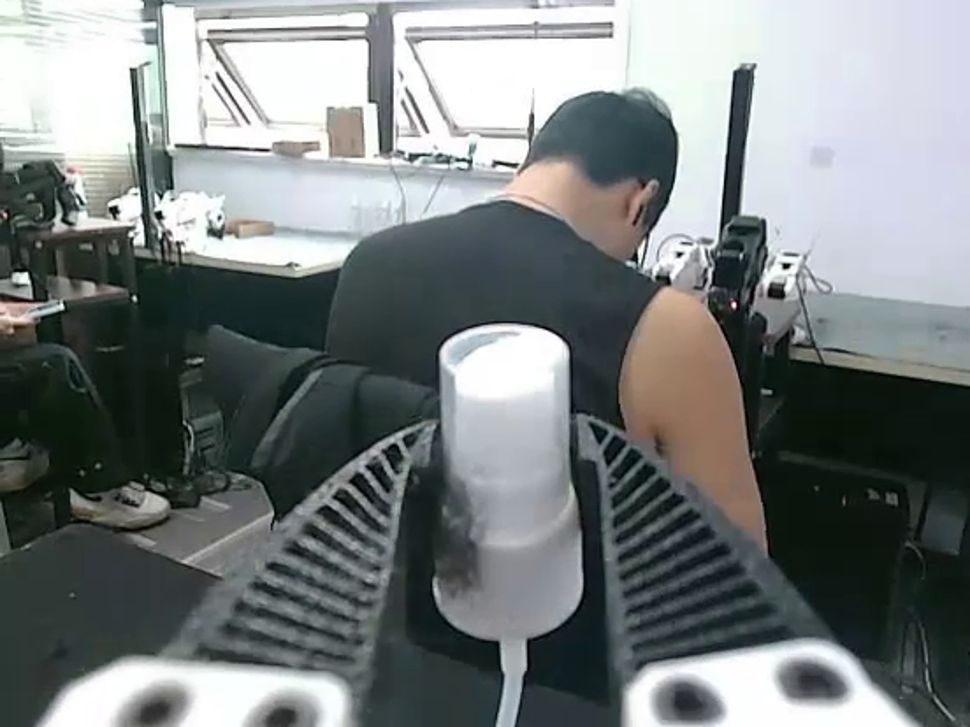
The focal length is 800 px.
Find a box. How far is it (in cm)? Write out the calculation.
Location: (354, 125)
Opposite edges: (351, 107), (354, 156)
Size in the image = √((354 − 351)² + (156 − 107)²) = 49 px
True size ≈ 13.5 cm
Depth = focal length × true size ÷ size in the image = 800 × 13.5 ÷ 49 = 220.4 cm
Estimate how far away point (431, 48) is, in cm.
211.0
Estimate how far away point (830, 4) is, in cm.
159.5
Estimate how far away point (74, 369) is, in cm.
182.5
